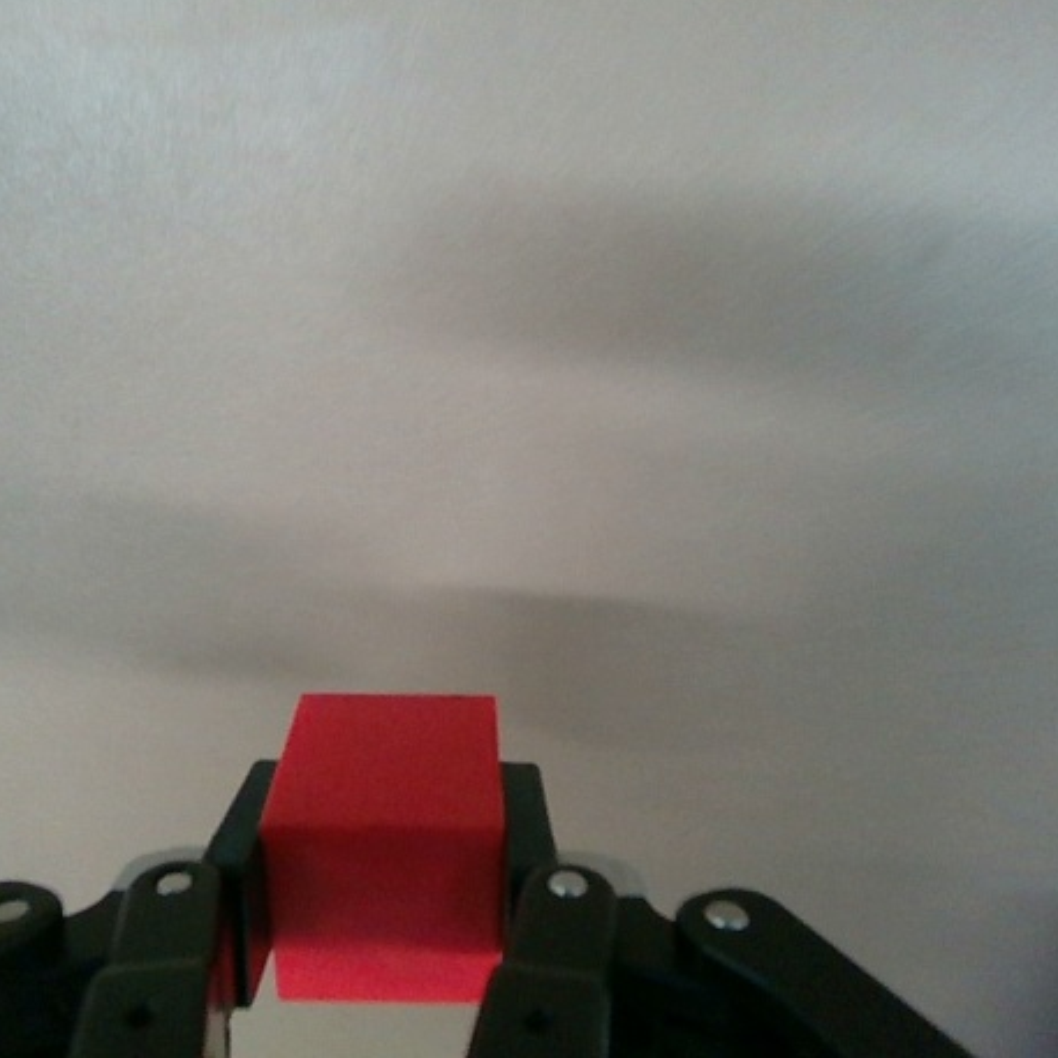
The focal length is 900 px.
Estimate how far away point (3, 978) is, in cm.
10.3
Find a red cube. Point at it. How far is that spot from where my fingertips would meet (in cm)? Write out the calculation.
Where the fingertips would meet: pixel (392, 851), depth: about 16.4 cm
Red cube: pixel (385, 836), depth: about 12.9 cm
Forward = object depth - fingertip depth = 12.9 - 16.4 = -3.5 cm
Right of the fingertips: about 0.1 cm
Down from the fingertips: about -1.6 cm
Straight-line distance = sqrt(forward^2 + right^2 + down^2) = sqrt((-3.5)^2 + 0.1^2 + (-1.6)^2) = 3.8 cm
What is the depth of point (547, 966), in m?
0.097
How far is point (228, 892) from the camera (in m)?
0.122
